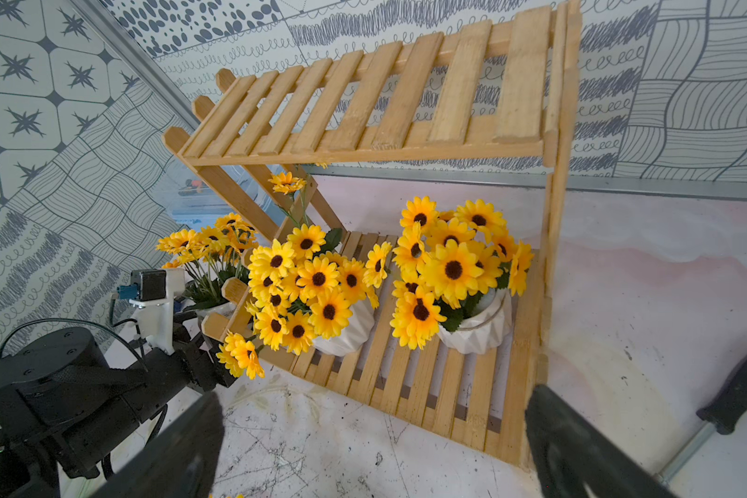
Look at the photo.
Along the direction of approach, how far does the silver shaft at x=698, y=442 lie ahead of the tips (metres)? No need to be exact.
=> 0.09 metres.
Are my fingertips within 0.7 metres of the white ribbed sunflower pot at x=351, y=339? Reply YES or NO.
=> YES.
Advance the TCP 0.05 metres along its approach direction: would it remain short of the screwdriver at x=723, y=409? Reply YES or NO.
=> YES.
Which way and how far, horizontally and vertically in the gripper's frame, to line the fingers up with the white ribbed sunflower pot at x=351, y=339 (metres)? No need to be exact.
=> 0.02 metres left / 0.18 metres down.
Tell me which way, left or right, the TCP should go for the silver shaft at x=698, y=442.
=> Right.
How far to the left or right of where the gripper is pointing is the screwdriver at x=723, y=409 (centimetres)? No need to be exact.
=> 28 centimetres right.
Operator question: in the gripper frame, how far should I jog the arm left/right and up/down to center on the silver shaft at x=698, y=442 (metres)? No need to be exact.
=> 0.27 metres right / 0.17 metres down.
